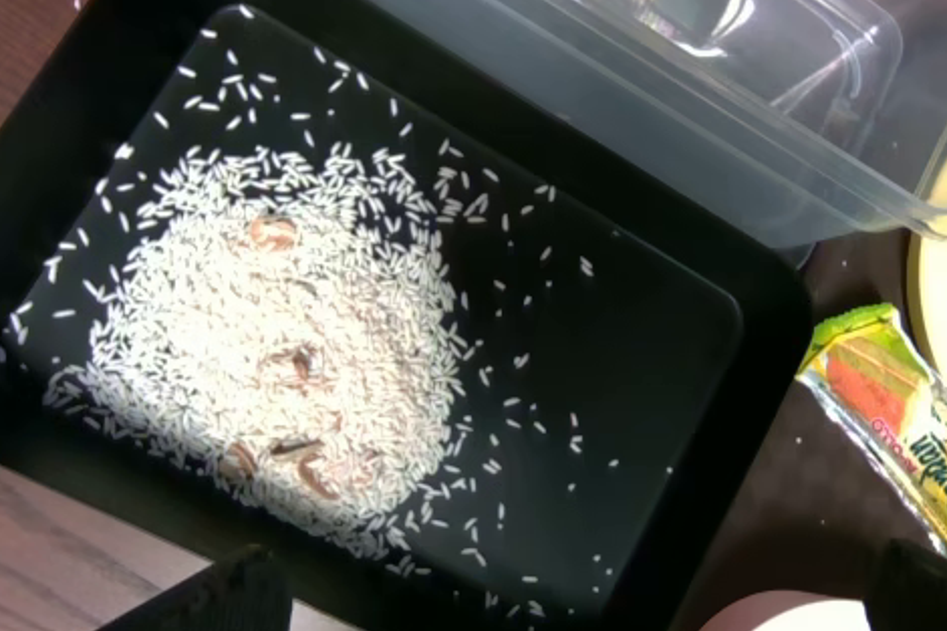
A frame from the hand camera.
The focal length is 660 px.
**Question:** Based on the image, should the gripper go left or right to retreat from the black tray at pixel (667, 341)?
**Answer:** left

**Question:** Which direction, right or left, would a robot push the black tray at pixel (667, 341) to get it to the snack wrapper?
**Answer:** right

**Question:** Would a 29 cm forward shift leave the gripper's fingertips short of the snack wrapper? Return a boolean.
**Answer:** false

